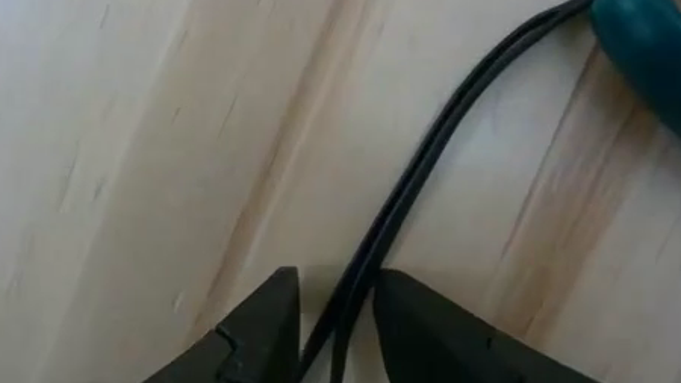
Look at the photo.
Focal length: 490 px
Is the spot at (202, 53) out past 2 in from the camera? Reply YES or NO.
YES
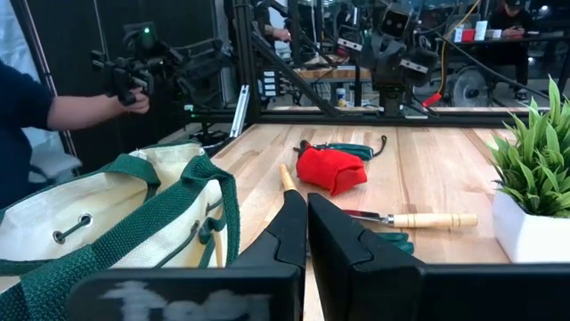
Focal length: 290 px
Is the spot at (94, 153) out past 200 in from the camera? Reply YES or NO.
NO
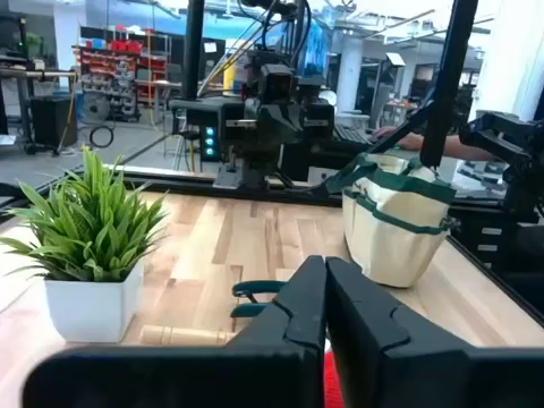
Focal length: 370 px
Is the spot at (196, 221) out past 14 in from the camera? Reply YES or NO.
YES
